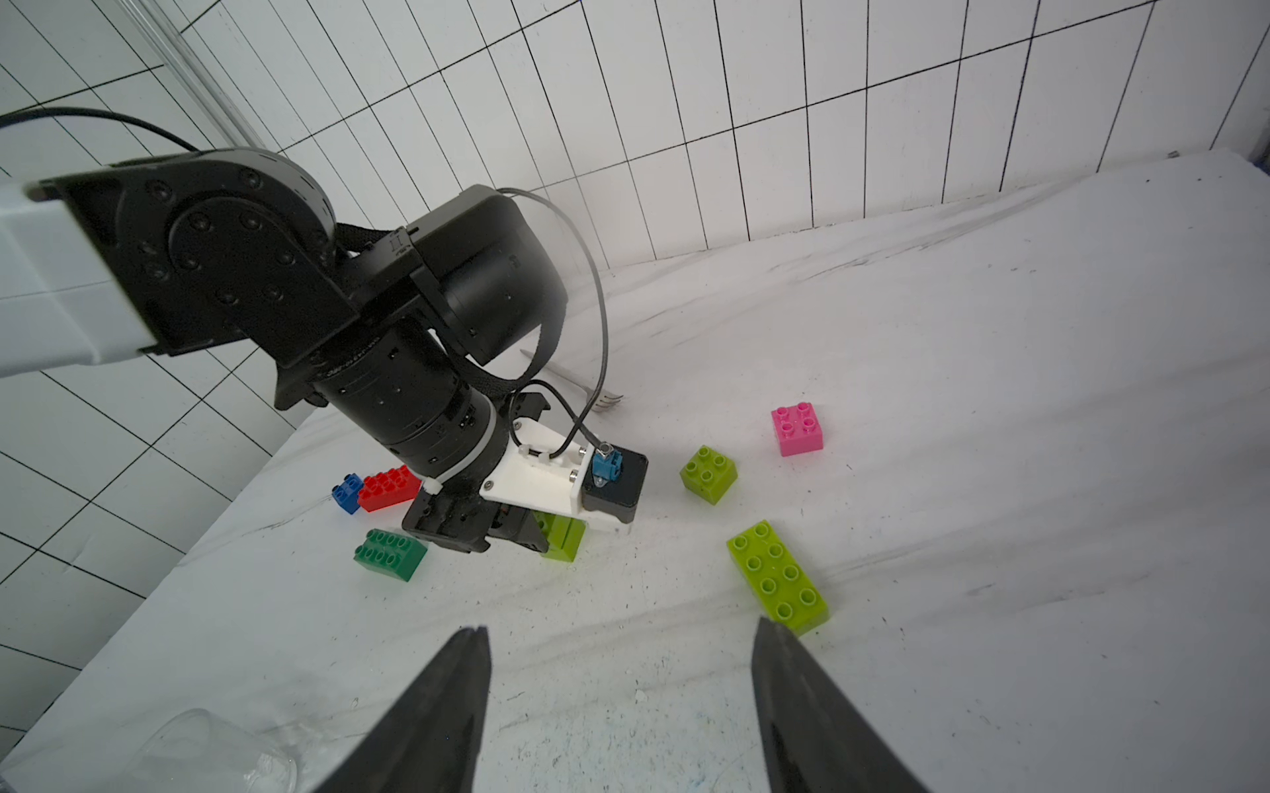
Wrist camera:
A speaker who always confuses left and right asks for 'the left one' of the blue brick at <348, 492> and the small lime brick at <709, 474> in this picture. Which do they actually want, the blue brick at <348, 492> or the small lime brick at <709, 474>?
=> the small lime brick
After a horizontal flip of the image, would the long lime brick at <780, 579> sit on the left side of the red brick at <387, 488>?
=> yes
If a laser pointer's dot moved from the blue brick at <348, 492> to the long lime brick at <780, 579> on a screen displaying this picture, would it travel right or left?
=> right
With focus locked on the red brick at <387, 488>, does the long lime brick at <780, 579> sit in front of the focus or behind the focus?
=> in front of the focus
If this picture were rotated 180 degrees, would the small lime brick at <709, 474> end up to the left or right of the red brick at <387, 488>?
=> left
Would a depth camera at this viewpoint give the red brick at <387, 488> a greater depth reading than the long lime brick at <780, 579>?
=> yes
